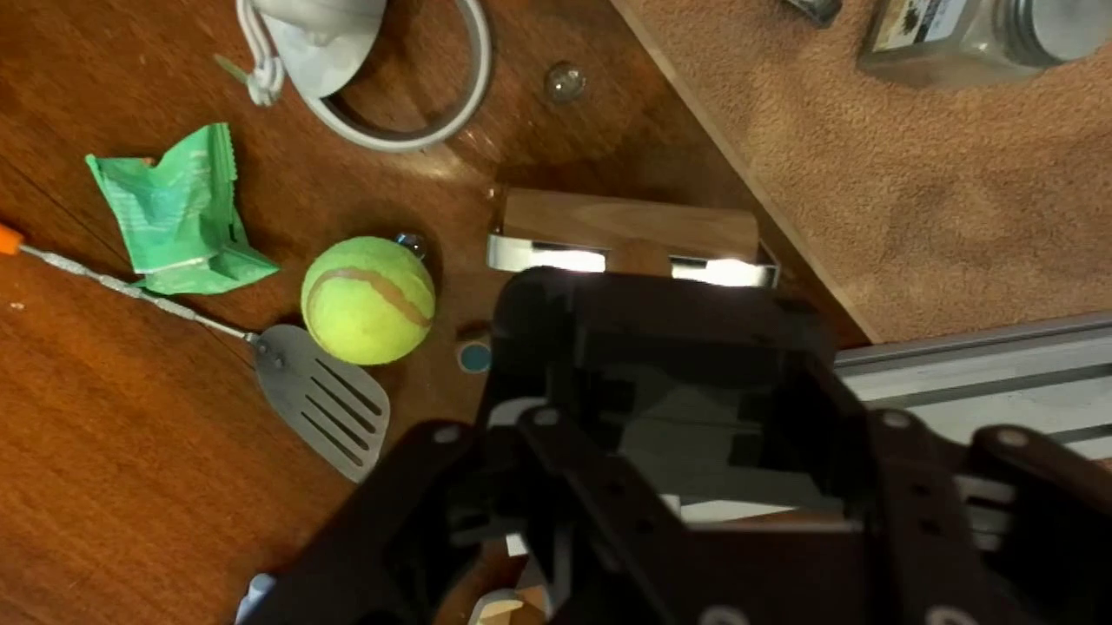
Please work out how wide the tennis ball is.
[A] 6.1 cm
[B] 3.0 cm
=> A
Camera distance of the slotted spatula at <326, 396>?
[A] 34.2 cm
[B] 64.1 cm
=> A
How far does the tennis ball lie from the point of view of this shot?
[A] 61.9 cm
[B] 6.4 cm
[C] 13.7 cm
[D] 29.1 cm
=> D
